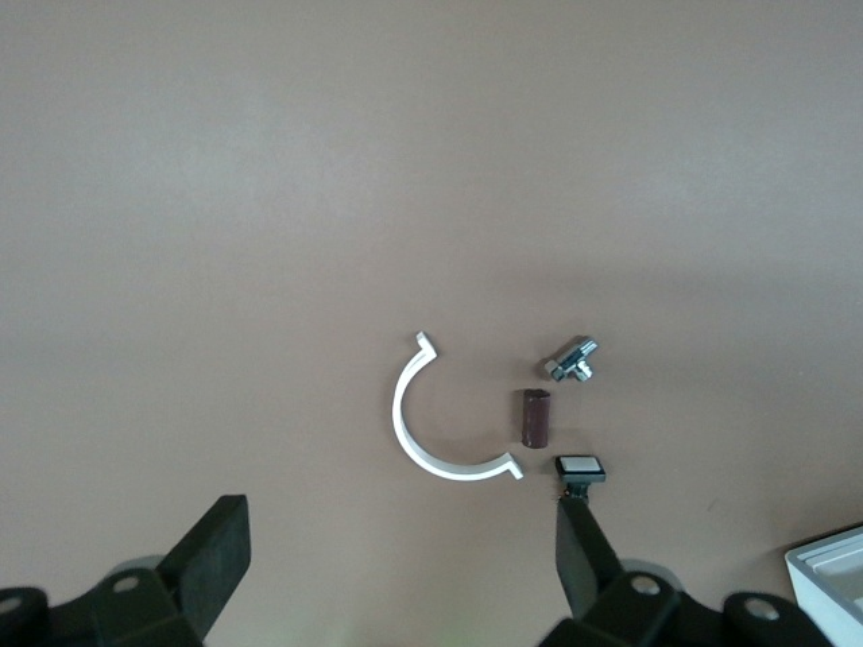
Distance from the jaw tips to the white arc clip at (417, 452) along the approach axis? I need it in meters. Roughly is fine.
0.42 m.

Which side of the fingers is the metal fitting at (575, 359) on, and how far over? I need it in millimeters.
Close to 160 mm right.

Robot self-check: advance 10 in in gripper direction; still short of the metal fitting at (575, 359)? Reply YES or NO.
YES

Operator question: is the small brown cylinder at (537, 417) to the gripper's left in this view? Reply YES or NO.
NO

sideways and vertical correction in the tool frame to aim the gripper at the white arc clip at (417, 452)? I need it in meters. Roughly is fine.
The in-plane displacement from the gripper axis to the white arc clip at (417, 452) amounts to 0.01 m left and 0.11 m down.

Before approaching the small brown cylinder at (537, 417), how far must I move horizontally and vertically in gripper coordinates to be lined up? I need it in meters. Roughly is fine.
It's 0.12 m right and 0.07 m down in the gripper's frame.

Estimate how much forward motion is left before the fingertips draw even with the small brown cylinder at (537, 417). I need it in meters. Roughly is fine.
Estimated 0.40 m.

